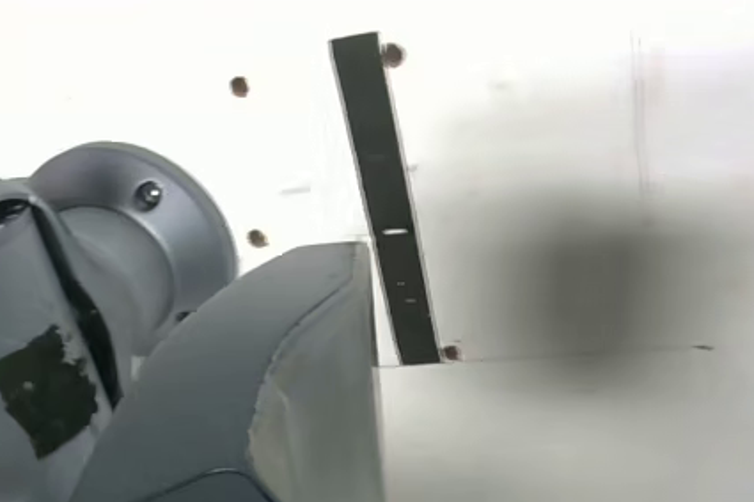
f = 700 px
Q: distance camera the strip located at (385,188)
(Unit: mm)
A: ~292mm
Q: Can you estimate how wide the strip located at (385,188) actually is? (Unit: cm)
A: ~2.0cm
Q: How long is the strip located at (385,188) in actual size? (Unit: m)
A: ~0.149m
